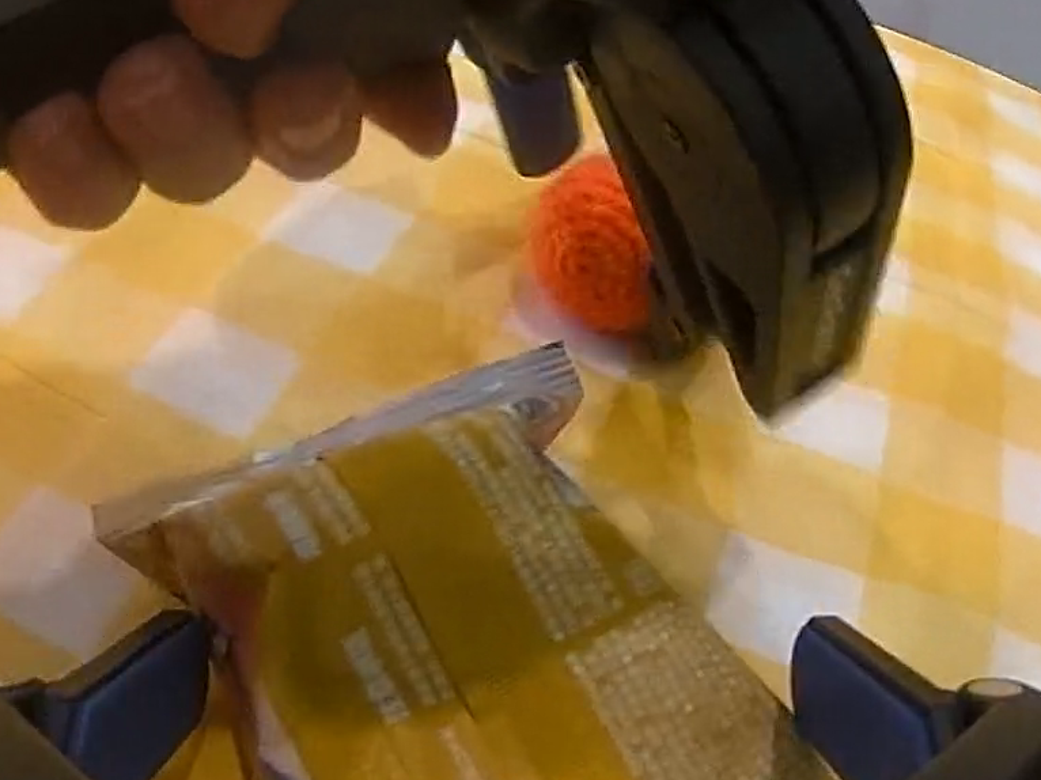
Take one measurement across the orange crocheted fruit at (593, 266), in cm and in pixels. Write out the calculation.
Actual size ~ 3.6 cm
Edge pixels: (559, 174), (618, 333)
Apparent size = sqrt((618 - 559)**2 + (333 - 174)**2) = 170 px
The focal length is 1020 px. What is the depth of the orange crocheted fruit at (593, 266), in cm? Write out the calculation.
Distance = focal length * actual size / apparent size = 1020 * 3.6 / 170 = 21.6 cm
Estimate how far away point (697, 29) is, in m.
0.099
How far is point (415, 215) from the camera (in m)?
0.241
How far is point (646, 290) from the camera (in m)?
0.212
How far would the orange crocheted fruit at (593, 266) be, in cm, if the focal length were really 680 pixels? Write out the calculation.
Distance = focal length * actual size / apparent size = 680 * 3.6 / 170 = 14.4 cm
